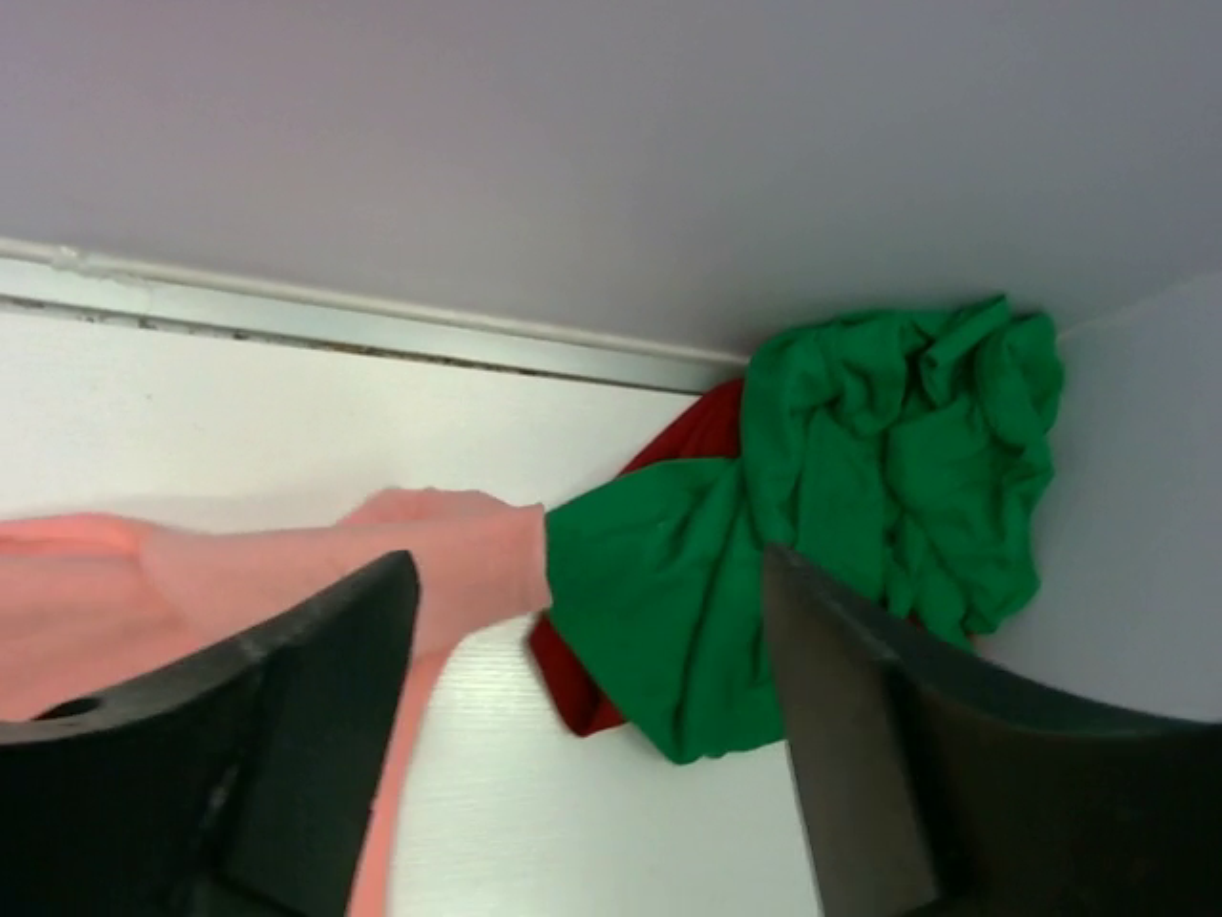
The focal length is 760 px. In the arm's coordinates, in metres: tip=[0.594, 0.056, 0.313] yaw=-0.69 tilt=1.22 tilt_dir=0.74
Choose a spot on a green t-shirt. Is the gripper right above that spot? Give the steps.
Green t-shirt: at (879, 459)
Spot straight below the gripper: (426, 660)
Offset right in the image: about 0.260 m
Offset up in the image: about 0.121 m
Image right, in the arm's axes = (cos(yaw), sin(yaw)) = (cos(-0.69), sin(-0.69)) = (0.771, -0.637)
Image up, in the arm's axes = (-sin(yaw), cos(yaw)) = (0.637, 0.771)
Move = offset right * image right + offset up * image up = 0.260 * (0.771, -0.637) + 0.121 * (0.637, 0.771) = (0.278, -0.072) m
Target = tip + move = (0.594, 0.056) + (0.278, -0.072) = (0.872, -0.016) m
Distance to move = sqrt(0.278^2 + (-0.072)^2) = 0.287 m
Lined up (within 0.02 m)? 0.287 >= 0.02, so no
